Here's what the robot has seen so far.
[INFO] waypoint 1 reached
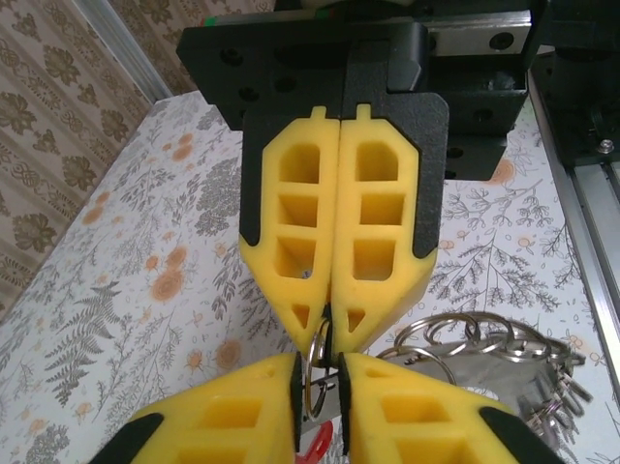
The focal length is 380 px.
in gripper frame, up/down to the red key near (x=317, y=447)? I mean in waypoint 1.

That's 20.2 cm down, gripper frame.

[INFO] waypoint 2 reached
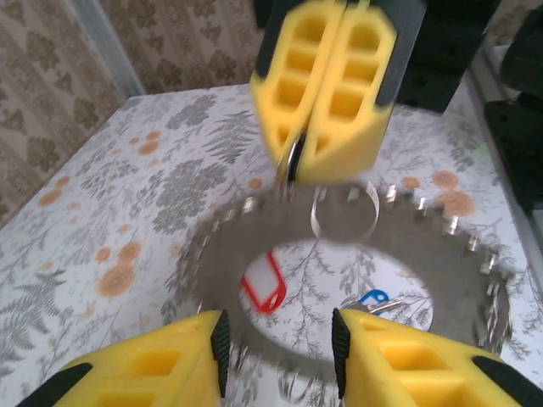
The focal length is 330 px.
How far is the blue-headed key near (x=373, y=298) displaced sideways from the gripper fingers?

That's 9.1 cm to the right.

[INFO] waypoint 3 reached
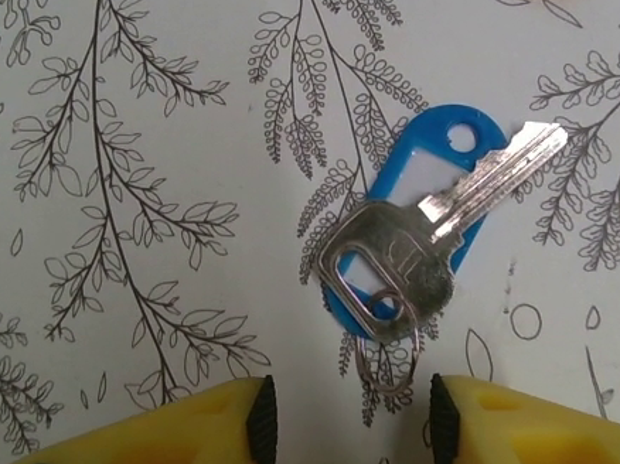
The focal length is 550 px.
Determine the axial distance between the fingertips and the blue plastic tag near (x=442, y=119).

About 3.6 cm along the axis.

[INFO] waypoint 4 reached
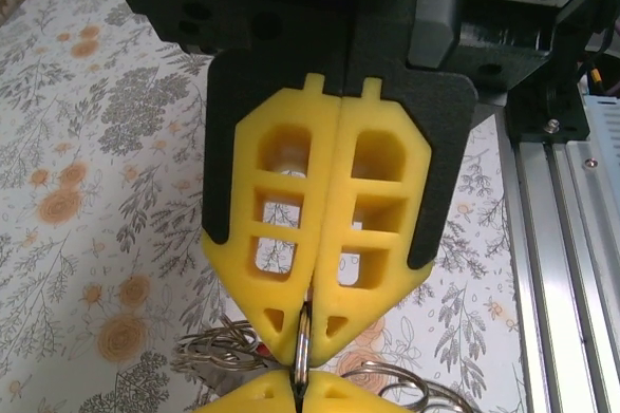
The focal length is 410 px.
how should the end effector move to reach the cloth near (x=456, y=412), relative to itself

The fingertips need to go 11.2 cm to the right, 15.7 cm down and 13.4 cm forward.

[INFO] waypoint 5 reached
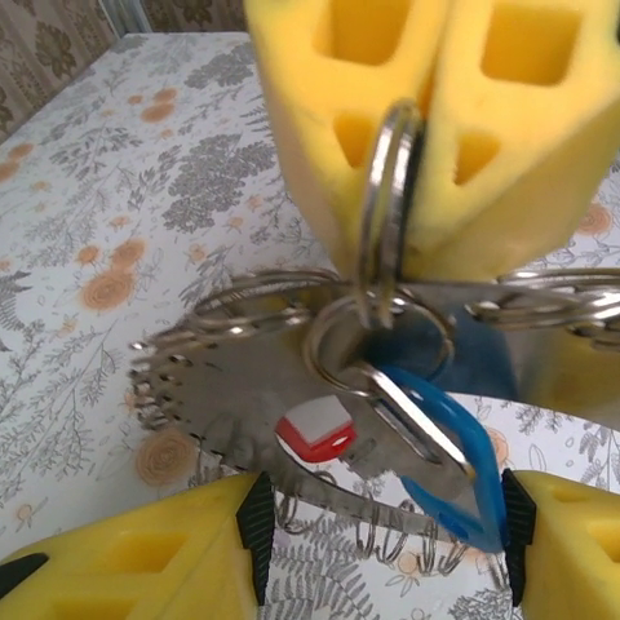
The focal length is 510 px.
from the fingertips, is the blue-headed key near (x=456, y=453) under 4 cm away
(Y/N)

Y

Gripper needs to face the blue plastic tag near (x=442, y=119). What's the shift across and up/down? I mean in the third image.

It needs 1.8 cm to the right and 3.9 cm up.

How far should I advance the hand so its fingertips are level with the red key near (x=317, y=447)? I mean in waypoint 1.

11.7 cm along the approach axis.

